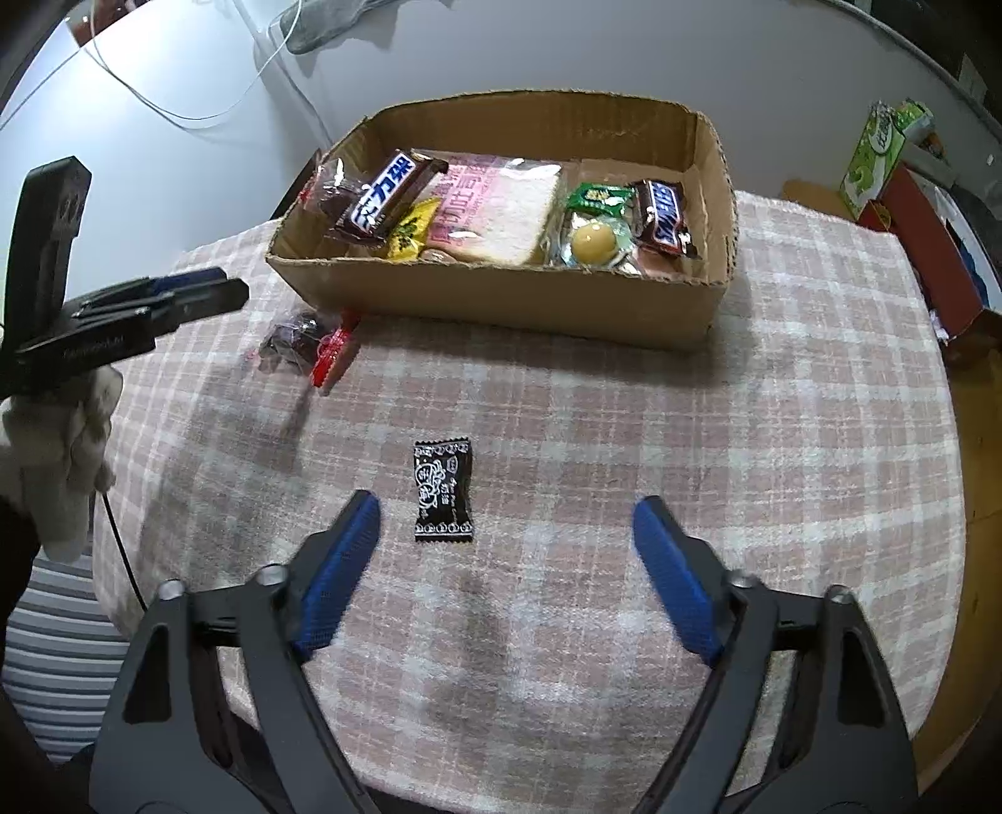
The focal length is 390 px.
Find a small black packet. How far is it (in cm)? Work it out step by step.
Position in the image: (443, 464)
Edges: (442, 441), (444, 541)
Apparent size = √((444 - 442)² + (541 - 441)²) = 100 px
Actual size ≈ 4.9 cm
Distance = focal length × actual size / apparent size = 390 × 4.9 / 100 = 19.1 cm
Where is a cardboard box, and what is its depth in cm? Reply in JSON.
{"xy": [551, 125], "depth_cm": 22.9}
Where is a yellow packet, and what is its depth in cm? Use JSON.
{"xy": [408, 235], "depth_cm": 18.1}
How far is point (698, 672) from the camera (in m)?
0.125
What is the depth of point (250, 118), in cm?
42.4
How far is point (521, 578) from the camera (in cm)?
16.0
